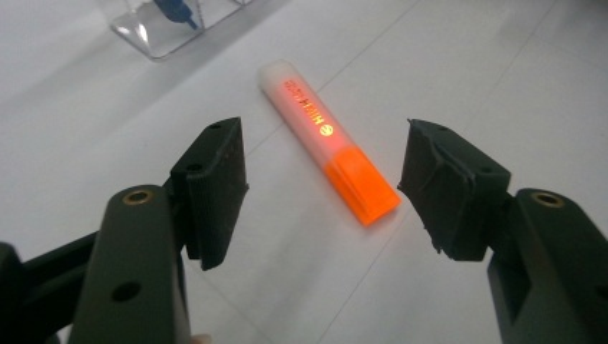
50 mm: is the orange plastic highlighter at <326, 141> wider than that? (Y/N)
N

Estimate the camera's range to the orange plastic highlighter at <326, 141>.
176 mm.

